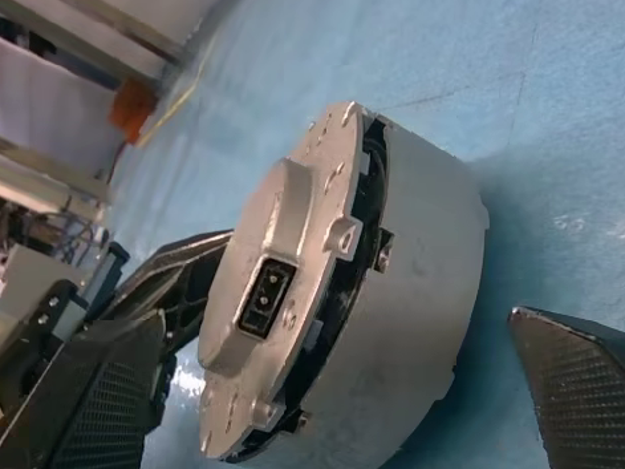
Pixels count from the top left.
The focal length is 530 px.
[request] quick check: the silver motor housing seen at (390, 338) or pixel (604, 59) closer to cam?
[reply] The silver motor housing seen at (390, 338).
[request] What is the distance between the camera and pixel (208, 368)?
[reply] 127 mm.
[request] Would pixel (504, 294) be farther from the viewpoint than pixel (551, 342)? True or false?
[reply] True.
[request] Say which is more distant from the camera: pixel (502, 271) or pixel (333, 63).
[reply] Pixel (333, 63).
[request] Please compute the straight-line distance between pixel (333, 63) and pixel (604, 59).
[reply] 183 mm.
